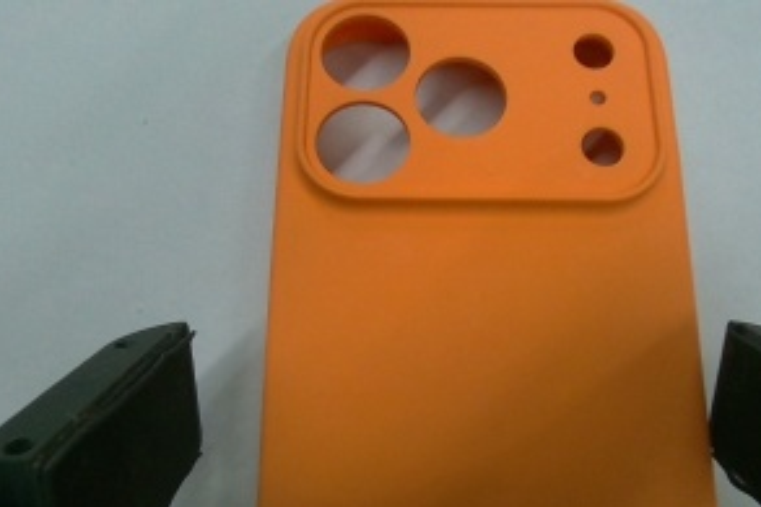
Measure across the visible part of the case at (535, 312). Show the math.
Real size ≈ 7.3 cm
Endpoints: (271, 312), (694, 312)
Apparent size = 694 - 271 = 423 px
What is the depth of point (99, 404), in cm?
6.7
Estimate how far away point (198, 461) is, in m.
0.104
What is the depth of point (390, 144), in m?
0.117
